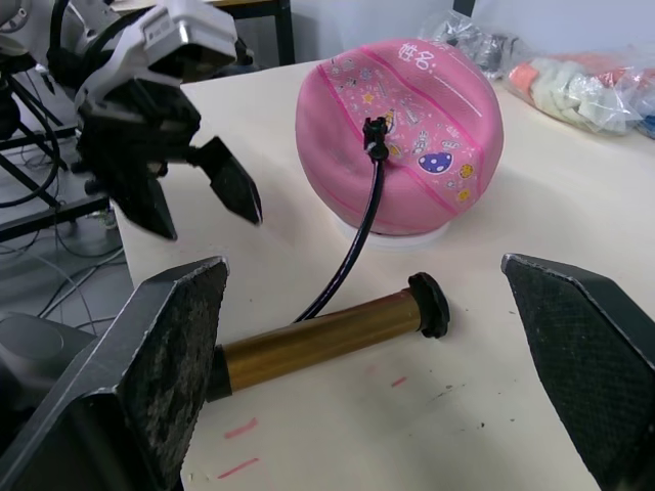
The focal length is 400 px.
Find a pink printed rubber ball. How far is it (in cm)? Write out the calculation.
Pixel: (400, 134)
Endpoints: (304, 170), (498, 105)
Span in pixels = sqrt((498 - 304)**2 + (170 - 105)**2) = 205 px
Real span ~ 15.0 cm
Distance = focal length * real span / span in pixels = 400 * 15.0 / 205 = 29.3 cm
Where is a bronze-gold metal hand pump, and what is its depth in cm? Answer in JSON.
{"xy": [321, 339], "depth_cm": 23.8}
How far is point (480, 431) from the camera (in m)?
0.222
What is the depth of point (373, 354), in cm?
26.4
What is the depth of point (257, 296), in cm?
30.6
